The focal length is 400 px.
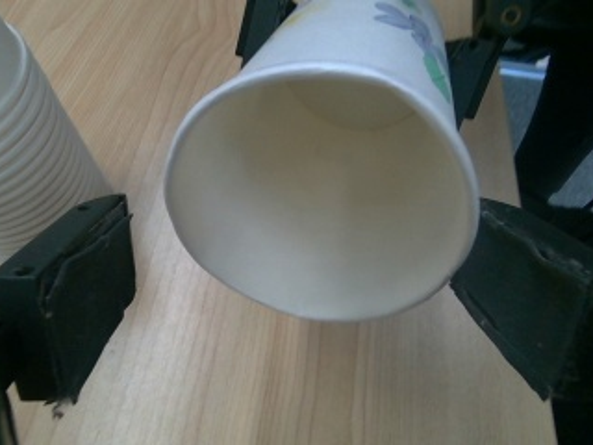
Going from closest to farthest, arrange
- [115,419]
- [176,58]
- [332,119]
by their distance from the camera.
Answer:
[332,119] → [115,419] → [176,58]

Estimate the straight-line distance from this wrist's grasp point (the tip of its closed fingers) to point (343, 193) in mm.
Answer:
28

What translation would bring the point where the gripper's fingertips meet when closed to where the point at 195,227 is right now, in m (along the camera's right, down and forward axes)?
(-0.028, -0.006, -0.009)

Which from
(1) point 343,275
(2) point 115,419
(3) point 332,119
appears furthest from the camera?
(2) point 115,419

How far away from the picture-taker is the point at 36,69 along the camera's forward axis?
14.5cm

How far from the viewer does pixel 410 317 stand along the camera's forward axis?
8.08 inches

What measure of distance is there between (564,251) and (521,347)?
0.068 feet

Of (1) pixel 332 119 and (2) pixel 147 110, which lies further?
(2) pixel 147 110

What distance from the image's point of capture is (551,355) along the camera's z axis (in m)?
0.08

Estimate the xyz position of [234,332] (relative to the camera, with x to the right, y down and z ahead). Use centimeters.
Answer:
(-3.1, 5.4, 19.5)

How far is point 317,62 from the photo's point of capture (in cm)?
6.3

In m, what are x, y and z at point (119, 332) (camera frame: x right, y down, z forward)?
(-0.086, 0.054, 0.190)

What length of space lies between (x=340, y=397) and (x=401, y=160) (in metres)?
0.11

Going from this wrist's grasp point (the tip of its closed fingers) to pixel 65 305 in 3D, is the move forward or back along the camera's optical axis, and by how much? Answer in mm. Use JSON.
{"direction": "back", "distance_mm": 44}

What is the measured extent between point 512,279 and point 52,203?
173 millimetres

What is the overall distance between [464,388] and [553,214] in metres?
0.23

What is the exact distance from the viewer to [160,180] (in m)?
0.23

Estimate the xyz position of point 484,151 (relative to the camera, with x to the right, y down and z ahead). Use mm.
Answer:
(118, -45, 262)

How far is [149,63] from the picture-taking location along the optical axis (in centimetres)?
27.9

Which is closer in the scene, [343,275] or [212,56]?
[343,275]

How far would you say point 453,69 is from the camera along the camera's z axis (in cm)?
12.8

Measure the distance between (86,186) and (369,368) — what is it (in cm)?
16.1

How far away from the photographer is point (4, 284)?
62 millimetres

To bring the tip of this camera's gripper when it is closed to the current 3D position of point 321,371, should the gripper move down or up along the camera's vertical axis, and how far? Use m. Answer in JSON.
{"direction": "down", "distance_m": 0.062}

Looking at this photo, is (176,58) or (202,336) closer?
(202,336)

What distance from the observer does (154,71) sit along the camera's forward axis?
10.85 inches

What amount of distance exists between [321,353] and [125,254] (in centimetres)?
12.7
